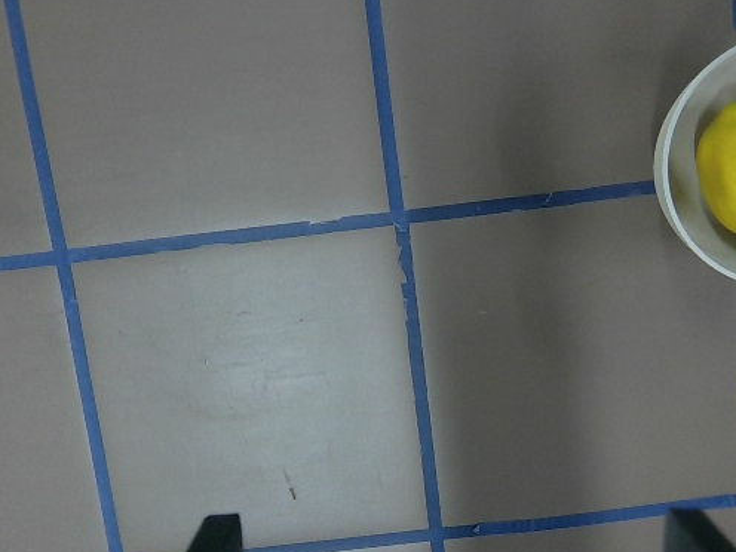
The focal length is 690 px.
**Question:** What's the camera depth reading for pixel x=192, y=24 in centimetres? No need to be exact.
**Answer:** Somewhere near 47 centimetres.

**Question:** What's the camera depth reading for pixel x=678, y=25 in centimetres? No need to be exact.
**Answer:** Somewhere near 46 centimetres.

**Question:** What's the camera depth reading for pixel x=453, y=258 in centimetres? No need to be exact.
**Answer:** Somewhere near 48 centimetres.

